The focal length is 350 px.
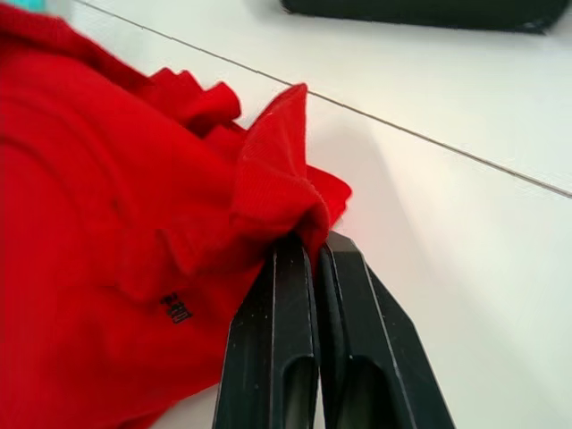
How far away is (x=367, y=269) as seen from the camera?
2.83 inches

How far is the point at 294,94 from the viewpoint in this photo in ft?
0.43

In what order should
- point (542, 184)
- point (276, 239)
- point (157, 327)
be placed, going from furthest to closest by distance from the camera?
1. point (542, 184)
2. point (157, 327)
3. point (276, 239)

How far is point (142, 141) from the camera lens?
15.6 centimetres

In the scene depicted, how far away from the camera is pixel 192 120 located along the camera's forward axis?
205 mm

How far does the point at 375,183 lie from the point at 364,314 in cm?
12.6

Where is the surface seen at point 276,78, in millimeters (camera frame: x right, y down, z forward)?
(-7, -94, 255)

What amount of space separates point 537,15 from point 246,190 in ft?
0.83

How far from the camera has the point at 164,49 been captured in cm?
30.9

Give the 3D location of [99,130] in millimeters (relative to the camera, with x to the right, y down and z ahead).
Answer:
(-83, -36, 158)

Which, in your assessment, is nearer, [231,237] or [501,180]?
[231,237]

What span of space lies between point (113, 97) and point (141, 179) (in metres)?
0.05

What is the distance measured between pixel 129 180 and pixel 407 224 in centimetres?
12.4

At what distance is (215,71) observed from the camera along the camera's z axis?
0.27 m

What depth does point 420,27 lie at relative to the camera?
0.27 m

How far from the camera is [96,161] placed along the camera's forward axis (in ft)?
0.51

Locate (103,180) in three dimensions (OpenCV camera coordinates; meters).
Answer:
(-0.078, -0.013, 0.152)

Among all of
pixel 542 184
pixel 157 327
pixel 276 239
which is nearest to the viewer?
pixel 276 239

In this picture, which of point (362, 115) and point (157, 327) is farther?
point (362, 115)

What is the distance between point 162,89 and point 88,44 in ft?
0.15

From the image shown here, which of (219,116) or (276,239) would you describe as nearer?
(276,239)

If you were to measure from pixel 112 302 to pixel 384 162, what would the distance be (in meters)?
0.14

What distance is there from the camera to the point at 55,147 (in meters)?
0.16
